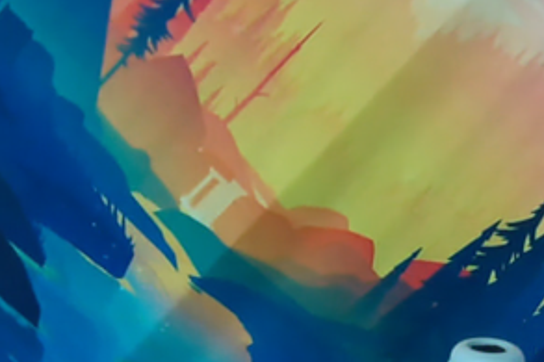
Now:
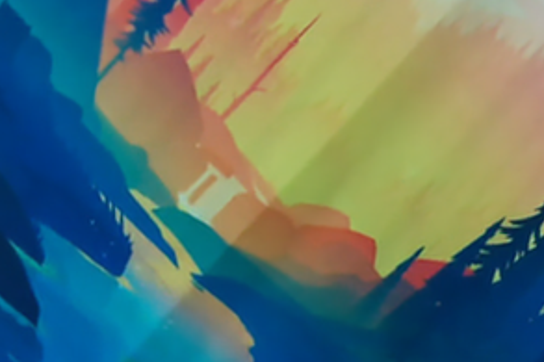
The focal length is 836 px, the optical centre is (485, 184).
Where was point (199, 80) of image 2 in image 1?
[202, 85]
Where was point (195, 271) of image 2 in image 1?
[194, 274]
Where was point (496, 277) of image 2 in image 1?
[492, 278]
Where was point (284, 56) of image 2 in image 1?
[286, 62]
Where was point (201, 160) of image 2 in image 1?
[203, 164]
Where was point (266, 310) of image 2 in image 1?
[265, 311]
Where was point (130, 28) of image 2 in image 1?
[133, 34]
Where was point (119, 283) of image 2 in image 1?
[121, 284]
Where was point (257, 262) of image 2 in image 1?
[256, 264]
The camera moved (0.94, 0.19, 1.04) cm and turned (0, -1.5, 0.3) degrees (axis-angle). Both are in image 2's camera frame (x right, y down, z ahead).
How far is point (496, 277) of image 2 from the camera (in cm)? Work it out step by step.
Match in image 1: (492, 278)
Lens distortion: small
Corrected for the turn = (492, 278) rotated by (0, 1.5, -0.3) degrees = (514, 278)
Shift in x = 514 - 496 = 18 px
Pixels from centre = 514 - 485 = 29 px
Depth = (focal length · move right - pixels from centre · move ahead) / shift = (836 · 0.94 - 29 · 1.04) / 18 = (785.84 - 30.16) / 18 = 755.68 / 18 = 42.0 cm
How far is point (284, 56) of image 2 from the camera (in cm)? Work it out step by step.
Match in image 1: (286, 62)
Lens distortion: small
Corrected for the turn = (286, 62) rotated by (0, 1.5, -0.3) degrees = (308, 64)
Shift in x = 308 - 284 = 24 px
Pixels from centre = 308 - 485 = -177 px
Depth = (focal length · move right - pixels from centre · move ahead) / shift = (836 · 0.94 - (-177) · 1.04) / 24 = (785.84 - (-184.08)) / 24 = 969.92 / 24 = 40.4 cm
